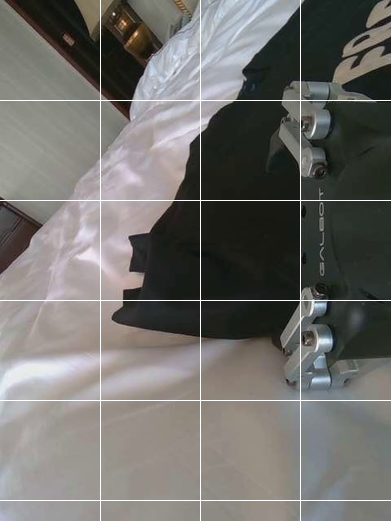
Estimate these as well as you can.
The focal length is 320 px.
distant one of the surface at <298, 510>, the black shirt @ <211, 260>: the black shirt @ <211, 260>
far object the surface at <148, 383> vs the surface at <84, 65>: the surface at <84, 65>
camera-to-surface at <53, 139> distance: 3087 millimeters
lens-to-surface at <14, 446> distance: 217 millimeters
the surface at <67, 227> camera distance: 819 millimeters
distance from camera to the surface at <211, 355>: 172 millimeters
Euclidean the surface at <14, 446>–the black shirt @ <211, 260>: 186 millimeters
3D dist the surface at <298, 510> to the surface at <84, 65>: 3795 millimeters
